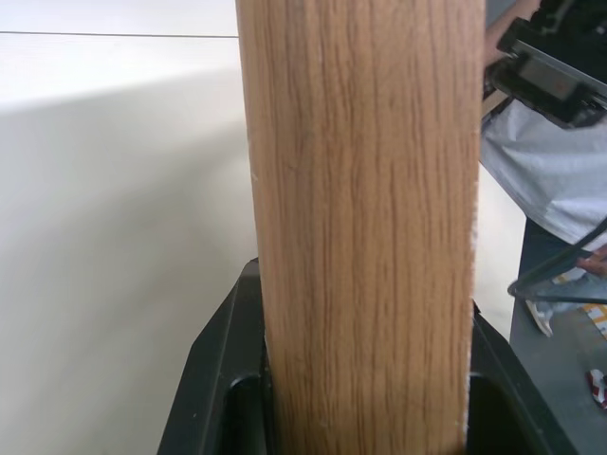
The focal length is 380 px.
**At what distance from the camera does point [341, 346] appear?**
5.6 cm

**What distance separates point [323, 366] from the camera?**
5.6 cm

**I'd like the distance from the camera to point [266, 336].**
6.2 cm

